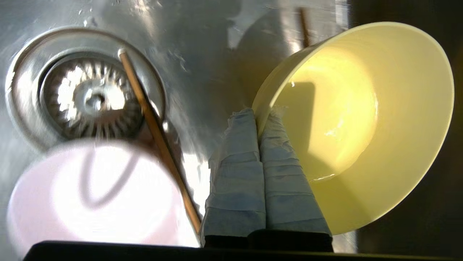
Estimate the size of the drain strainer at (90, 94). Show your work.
Real span ≈ 6.8 cm
Edges: (90, 54), (92, 136)
Span in pixels = √((92 − 90)² + (136 − 54)²) = 82 px
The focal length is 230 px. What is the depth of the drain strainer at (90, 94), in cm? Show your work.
Distance = focal length × real span ÷ span in pixels = 230 × 6.8 ÷ 82 = 19.1 cm
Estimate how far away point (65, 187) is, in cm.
17.2
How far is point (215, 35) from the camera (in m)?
0.19
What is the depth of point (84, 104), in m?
0.19
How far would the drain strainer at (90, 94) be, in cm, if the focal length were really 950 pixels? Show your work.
Distance = focal length × real span ÷ span in pixels = 950 × 6.8 ÷ 82 = 78.8 cm
